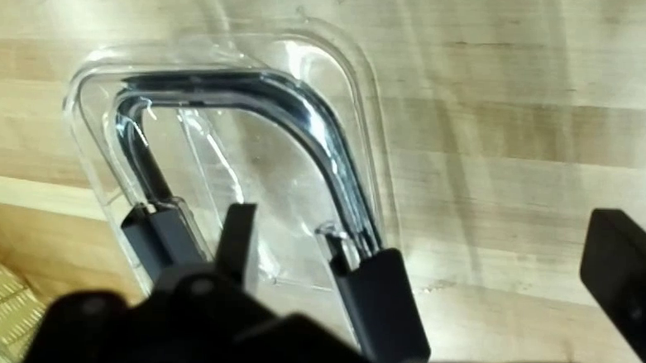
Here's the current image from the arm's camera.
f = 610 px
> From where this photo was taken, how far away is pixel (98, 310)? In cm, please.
10.4 centimetres
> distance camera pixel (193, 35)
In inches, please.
10.9 inches
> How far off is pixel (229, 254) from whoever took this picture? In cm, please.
13.0 centimetres
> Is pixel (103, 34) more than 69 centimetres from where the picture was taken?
No
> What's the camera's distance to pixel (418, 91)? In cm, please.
24.9 centimetres
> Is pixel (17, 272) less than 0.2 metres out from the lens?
No
